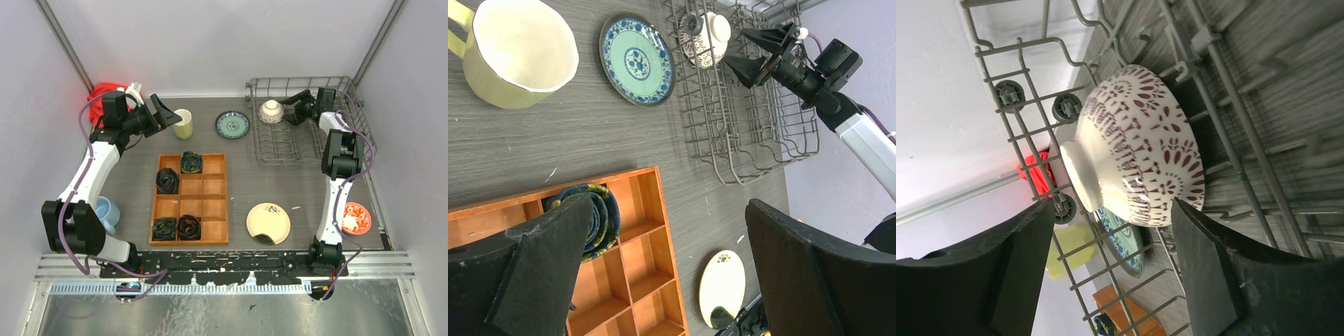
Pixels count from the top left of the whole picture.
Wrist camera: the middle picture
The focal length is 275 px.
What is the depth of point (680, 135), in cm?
51.4
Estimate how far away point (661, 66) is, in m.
0.48
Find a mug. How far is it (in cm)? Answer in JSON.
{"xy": [518, 53], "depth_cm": 28.9}
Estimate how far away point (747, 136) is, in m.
0.68
